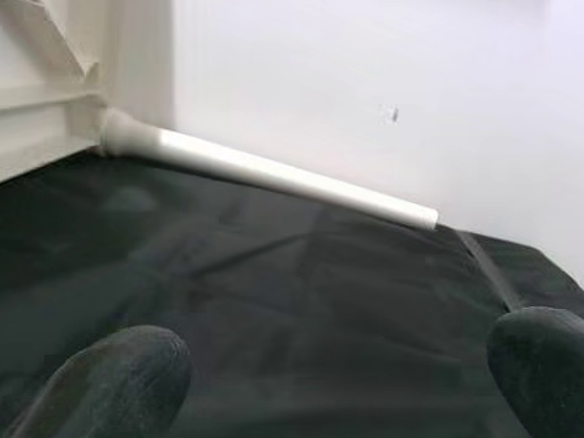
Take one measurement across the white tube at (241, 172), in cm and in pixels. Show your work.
Real span ≈ 35.0 cm
Edge pixels: (102, 128), (422, 229)
Apparent span = √((422 - 102)² + (229 - 128)²) = 336 px
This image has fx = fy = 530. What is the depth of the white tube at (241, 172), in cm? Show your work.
Depth = focal length × real span / apparent span = 530 × 35.0 / 336 = 55.2 cm
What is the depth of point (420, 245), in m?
0.509
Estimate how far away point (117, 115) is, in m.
0.560
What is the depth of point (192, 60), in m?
0.569
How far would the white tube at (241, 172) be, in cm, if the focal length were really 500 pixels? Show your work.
Depth = focal length × real span / apparent span = 500 × 35.0 / 336 = 52.1 cm
